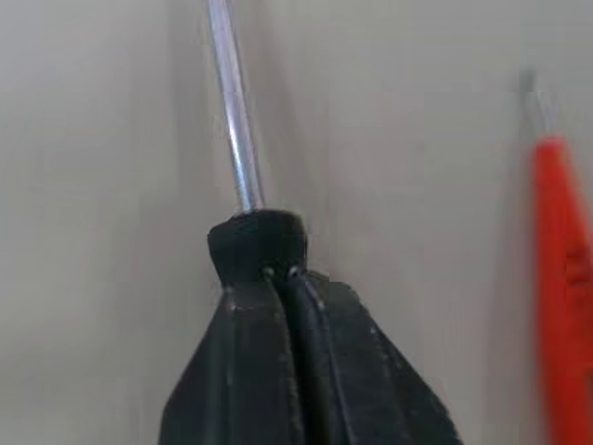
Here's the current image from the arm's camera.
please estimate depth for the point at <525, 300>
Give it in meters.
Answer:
0.11
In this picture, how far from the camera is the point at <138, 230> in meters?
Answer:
0.11
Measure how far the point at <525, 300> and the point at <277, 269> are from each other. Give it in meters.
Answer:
0.05
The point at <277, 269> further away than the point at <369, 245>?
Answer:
No.
